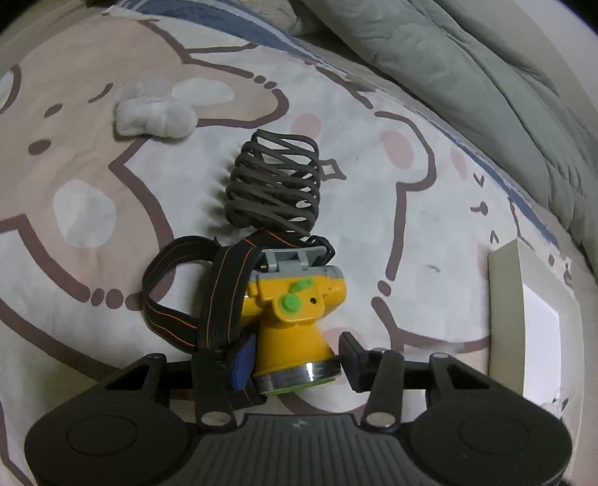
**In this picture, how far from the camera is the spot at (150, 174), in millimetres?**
182 mm

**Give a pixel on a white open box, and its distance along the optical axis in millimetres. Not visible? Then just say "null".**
(535, 322), 296 mm

